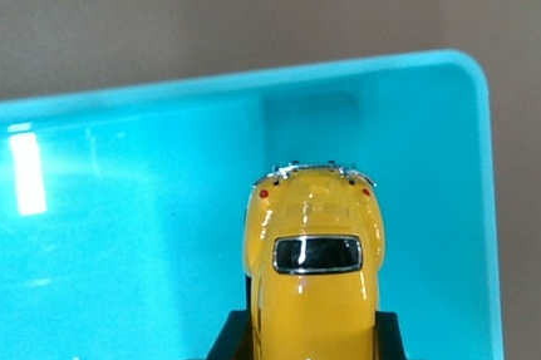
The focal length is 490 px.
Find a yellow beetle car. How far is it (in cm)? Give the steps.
Location: (315, 225)
Opposite edges: (251, 307), (377, 307)
Size in the image = 377 - 251 = 126 px
Real size ≈ 3.8 cm
Distance from the camera = focal length · real size / size in the image = 490 · 3.8 / 126 = 14.8 cm
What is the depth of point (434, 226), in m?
0.20
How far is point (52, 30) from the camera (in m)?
0.20
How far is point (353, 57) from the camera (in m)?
0.24
